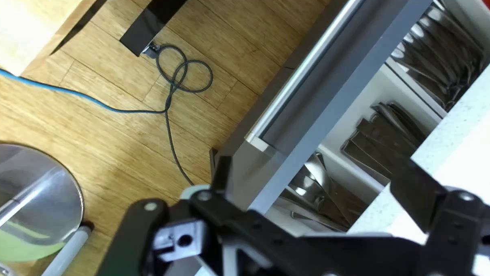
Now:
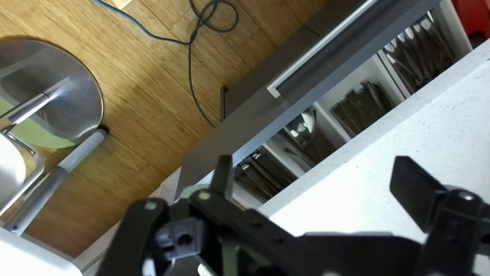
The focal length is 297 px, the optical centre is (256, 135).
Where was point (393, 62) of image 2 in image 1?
[406, 70]
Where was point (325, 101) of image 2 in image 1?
[331, 141]
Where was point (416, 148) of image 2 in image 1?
[486, 179]
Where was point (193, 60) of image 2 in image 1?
[173, 128]
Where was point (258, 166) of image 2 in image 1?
hidden
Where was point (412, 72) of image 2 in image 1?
[433, 78]
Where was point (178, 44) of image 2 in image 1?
[153, 115]
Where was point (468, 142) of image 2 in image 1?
out of view
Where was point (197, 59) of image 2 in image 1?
[178, 126]
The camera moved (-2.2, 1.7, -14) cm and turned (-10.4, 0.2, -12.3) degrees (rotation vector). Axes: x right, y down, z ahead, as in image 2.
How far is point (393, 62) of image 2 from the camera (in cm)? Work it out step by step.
In image 1: (406, 70)
Lens distortion: small
Corrected for the turn = (406, 70) rotated by (10.4, -0.2, 12.3) degrees = (429, 47)
Shift in x = 429 - 393 = 36 px
Pixels from centre = 429 - 256 = 173 px
Depth = (focal length * move right - pixels from centre * move ahead) / shift = (297 * (-2.2) - 173 * (-14)) / 36 = (-653.4 - (-2422)) / 36 = 1768.6 / 36 = 49.1 cm
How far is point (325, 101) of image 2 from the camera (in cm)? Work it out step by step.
In image 1: (331, 141)
Lens distortion: small
Corrected for the turn = (331, 141) rotated by (10.4, -0.2, 12.3) degrees = (333, 103)
Shift in x = 333 - 325 = 8 px, too small to triangulate
Depth: about 51.2 cm
